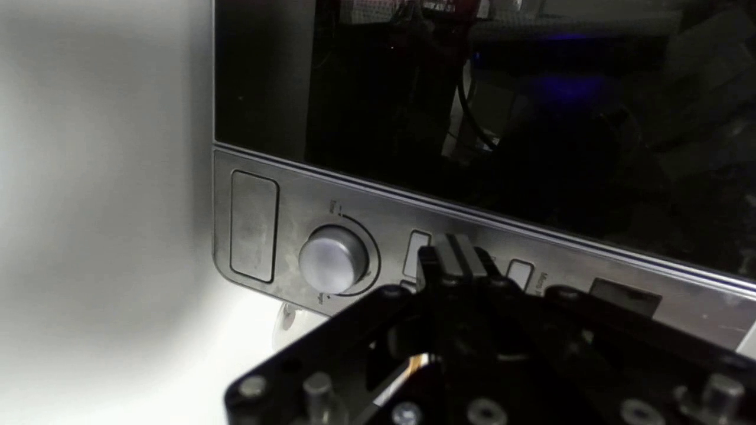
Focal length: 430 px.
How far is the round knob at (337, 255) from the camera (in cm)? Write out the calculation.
Real size ≈ 3.4 cm
Edges: (309, 284), (357, 236)
Apparent size = √((357 - 309)² + (284 - 236)²) = 68 px
Distance from the camera = focal length · real size / apparent size = 430 · 3.4 / 68 = 21.5 cm
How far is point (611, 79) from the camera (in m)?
0.15
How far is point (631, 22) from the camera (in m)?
0.14
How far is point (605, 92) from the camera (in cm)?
15.1
